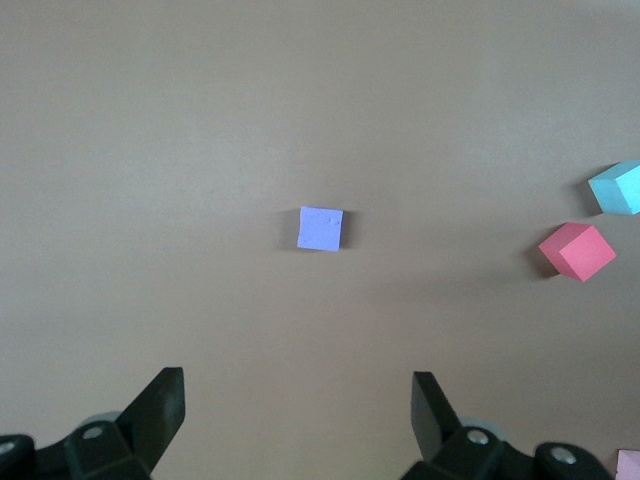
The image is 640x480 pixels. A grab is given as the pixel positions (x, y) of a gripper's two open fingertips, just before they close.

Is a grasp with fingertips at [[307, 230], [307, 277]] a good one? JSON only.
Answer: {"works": false, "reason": "finger_hits_object"}

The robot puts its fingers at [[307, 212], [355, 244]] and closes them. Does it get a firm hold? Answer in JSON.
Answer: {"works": false, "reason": "finger_hits_object"}

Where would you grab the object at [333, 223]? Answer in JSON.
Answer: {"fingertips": [[294, 224], [346, 230]]}

